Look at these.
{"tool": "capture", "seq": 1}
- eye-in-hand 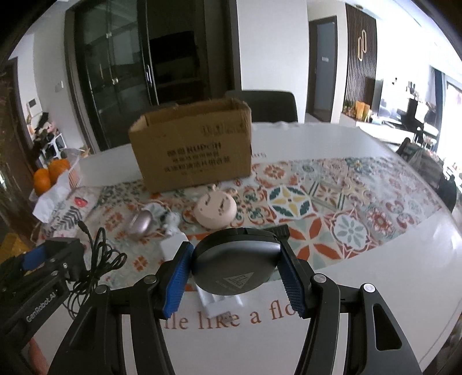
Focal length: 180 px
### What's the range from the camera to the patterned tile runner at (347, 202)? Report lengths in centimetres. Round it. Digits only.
32

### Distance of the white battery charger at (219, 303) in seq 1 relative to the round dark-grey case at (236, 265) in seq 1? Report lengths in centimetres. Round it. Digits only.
13

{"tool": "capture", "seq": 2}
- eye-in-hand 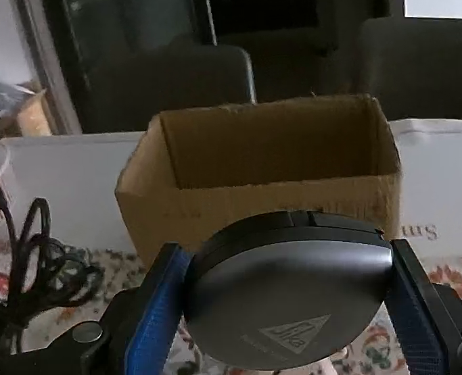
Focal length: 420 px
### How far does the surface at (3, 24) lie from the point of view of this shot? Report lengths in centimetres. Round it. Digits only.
161

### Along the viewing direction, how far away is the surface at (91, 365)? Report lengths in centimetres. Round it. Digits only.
7

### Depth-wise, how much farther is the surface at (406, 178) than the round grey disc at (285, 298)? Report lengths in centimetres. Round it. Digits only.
42

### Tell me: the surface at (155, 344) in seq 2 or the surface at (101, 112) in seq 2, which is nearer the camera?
surface at (155, 344) in seq 2

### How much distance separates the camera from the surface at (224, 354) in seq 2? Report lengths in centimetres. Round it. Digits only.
11

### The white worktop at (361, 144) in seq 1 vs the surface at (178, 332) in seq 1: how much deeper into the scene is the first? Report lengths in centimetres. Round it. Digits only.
36

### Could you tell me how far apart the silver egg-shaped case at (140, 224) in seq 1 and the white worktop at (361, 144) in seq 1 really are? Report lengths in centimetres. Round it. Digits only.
74

